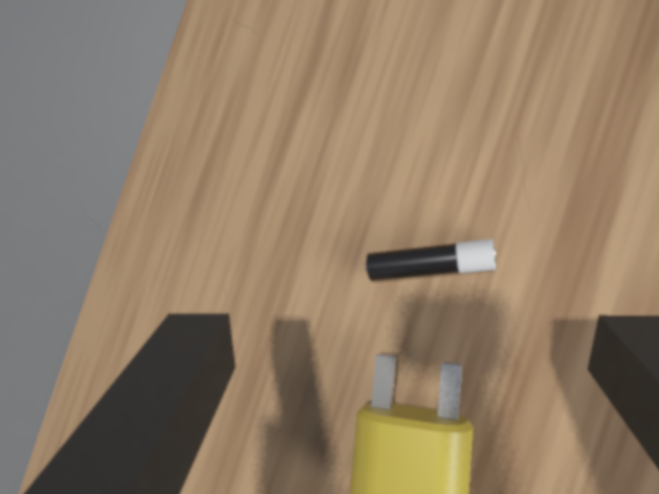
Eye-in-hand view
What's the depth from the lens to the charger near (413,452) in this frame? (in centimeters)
14.1

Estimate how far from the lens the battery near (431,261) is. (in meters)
0.159

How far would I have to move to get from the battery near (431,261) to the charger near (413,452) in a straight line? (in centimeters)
6.1

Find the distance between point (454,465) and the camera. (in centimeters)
13.9

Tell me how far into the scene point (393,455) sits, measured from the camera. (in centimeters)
14.3

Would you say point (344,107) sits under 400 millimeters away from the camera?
yes

